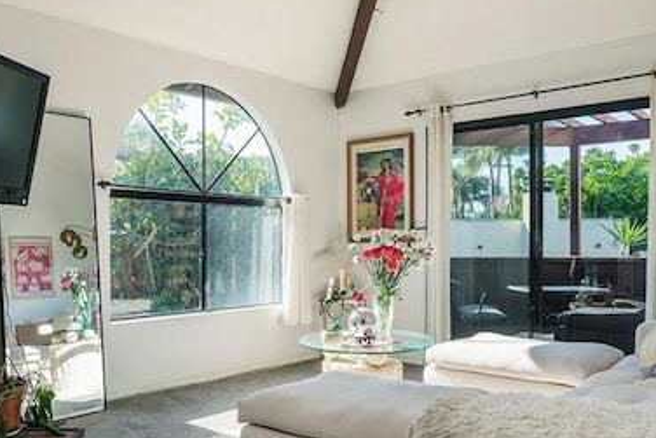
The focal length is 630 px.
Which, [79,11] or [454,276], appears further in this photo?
[454,276]

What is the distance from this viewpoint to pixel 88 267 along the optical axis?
407 centimetres

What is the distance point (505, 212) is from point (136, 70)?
3208mm

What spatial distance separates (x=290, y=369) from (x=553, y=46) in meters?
3.41

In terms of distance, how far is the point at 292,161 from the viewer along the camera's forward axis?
5924 millimetres

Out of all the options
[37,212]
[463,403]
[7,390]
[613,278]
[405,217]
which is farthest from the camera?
[405,217]

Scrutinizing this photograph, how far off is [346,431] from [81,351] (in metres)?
2.28

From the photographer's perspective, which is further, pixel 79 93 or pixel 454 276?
pixel 454 276

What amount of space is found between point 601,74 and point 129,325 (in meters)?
3.95

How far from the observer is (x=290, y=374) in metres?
5.34

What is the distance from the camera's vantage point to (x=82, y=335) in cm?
397

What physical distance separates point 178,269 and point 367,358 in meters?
1.67

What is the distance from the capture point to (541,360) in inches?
147

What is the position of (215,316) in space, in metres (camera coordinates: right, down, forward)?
(-0.93, 0.81, 5.13)

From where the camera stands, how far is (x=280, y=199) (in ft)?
19.3

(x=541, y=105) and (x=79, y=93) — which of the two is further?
(x=541, y=105)

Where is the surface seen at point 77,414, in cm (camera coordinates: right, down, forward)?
(-159, 124, 386)

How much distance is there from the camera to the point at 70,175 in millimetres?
4049

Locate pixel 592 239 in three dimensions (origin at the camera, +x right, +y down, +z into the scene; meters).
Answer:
(2.01, 0.17, 5.07)

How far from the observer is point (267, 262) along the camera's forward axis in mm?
5833

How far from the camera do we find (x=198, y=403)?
4.26 metres

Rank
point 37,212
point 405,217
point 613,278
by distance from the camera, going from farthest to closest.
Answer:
point 405,217 → point 613,278 → point 37,212

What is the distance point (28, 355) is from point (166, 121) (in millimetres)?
2075
